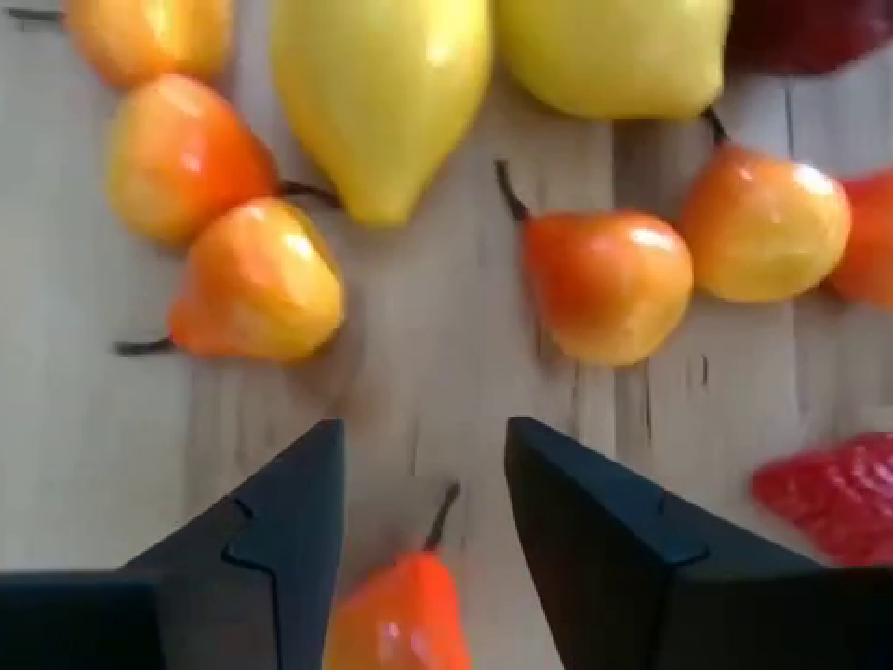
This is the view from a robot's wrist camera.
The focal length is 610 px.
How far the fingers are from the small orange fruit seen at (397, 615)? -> Distance is 3.6 cm.
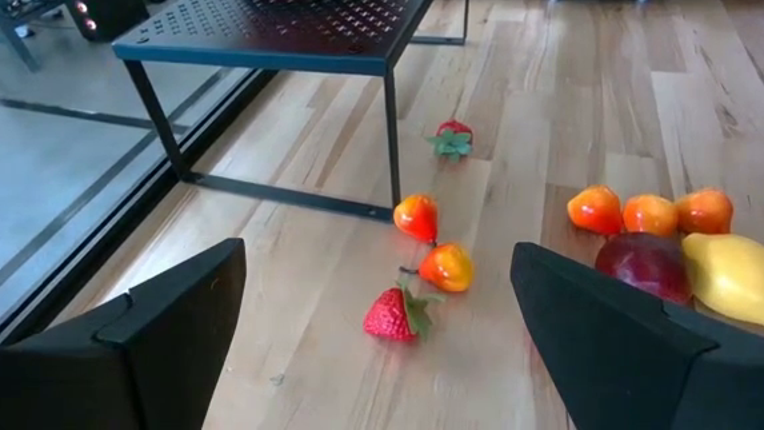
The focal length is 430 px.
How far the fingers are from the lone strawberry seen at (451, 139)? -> Distance is 27.7 cm.
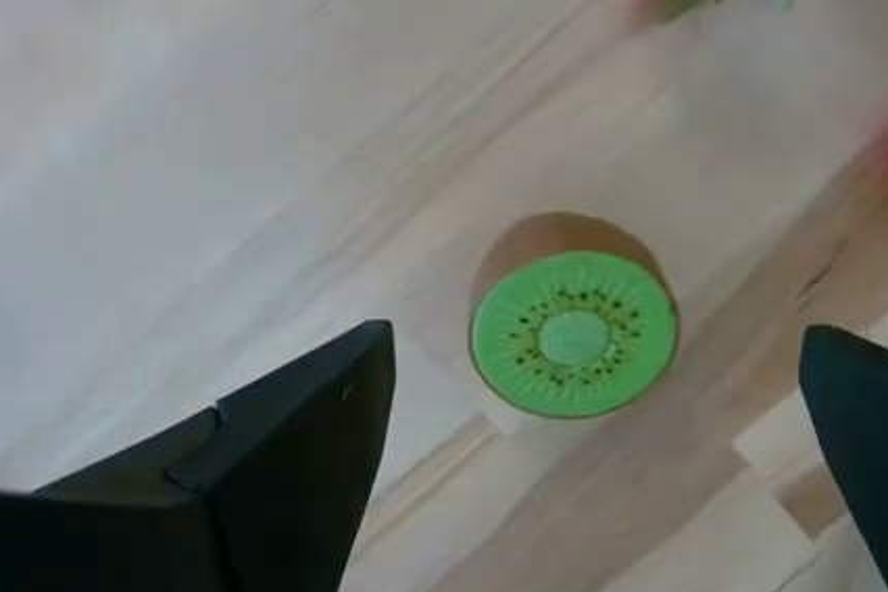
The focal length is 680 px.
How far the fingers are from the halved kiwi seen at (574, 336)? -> Distance is 4.6 cm.
